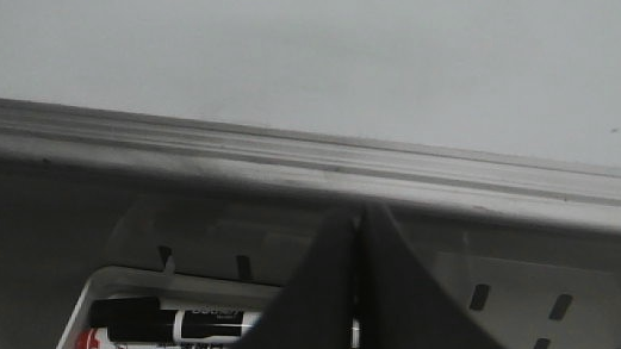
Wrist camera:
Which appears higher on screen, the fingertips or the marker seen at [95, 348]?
The fingertips
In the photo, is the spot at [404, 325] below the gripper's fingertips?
Yes
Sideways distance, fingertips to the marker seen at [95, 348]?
Left: 12.7 cm
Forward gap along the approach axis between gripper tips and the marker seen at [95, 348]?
12.5 cm
